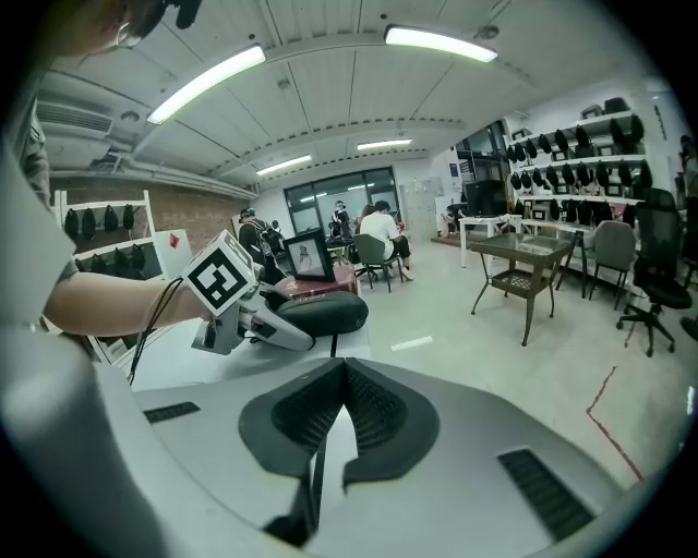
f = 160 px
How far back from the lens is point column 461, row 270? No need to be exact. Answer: 2.2 m
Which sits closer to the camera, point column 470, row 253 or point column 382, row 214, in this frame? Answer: point column 382, row 214
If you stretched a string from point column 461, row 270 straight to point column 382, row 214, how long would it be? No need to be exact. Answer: 1.5 m
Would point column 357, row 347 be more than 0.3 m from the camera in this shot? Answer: no
